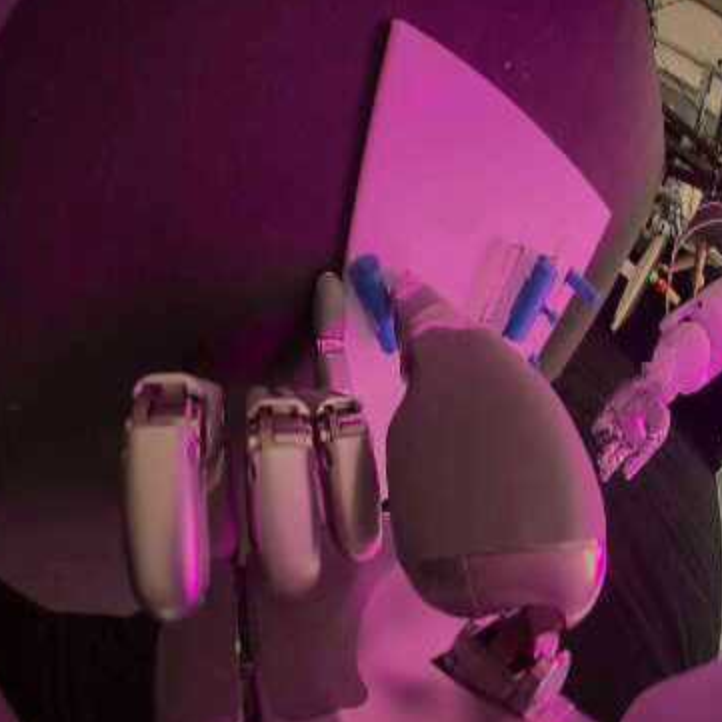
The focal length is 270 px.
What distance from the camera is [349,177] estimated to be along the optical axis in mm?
99

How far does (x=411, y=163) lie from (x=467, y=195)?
4.4cm

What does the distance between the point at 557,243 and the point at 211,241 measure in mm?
281

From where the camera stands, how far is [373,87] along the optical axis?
3.16 inches

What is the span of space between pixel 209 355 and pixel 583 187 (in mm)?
318

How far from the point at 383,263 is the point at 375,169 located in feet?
0.13

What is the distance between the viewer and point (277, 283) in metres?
0.11

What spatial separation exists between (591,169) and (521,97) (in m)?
0.15

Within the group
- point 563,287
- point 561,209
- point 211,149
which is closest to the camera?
point 211,149

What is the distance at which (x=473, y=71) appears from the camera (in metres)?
0.09

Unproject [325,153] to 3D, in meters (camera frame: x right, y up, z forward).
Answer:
(-0.014, 0.062, 0.088)

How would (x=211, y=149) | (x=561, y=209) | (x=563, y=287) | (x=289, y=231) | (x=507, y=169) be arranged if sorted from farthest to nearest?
(x=563, y=287) > (x=561, y=209) > (x=507, y=169) > (x=289, y=231) > (x=211, y=149)

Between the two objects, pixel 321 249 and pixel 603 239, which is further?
pixel 603 239

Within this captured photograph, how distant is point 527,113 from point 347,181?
0.12 metres

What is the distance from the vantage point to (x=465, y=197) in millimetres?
129

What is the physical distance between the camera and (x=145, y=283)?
8.0cm

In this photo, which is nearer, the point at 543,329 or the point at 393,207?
the point at 393,207

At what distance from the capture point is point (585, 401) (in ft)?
4.14

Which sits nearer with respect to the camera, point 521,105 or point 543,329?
point 521,105

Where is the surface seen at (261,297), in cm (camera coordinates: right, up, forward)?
(-4.3, 2.2, 11.0)

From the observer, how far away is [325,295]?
118 millimetres

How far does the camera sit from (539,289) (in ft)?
0.58

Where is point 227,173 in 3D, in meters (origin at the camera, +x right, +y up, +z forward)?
(-0.046, 0.050, 0.076)
